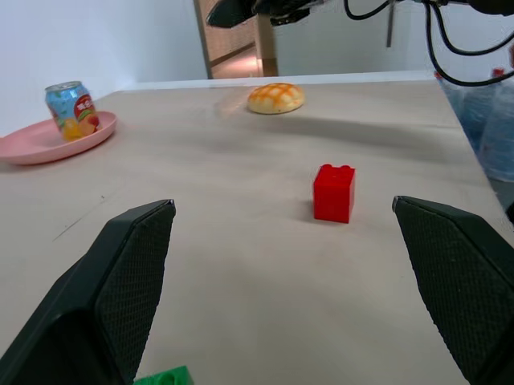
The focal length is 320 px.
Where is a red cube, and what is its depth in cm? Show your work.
Position in the image: (334, 182)
Edge pixels: (332, 221), (334, 167)
Size in pixels = sqrt((334 - 332)^2 + (221 - 167)^2) = 54 px
Real size: about 4.7 cm
Distance = focal length * real size / size in pixels = 320 * 4.7 / 54 = 27.9 cm
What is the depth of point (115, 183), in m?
0.396
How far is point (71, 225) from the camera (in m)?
0.326
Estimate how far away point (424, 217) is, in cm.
8.7
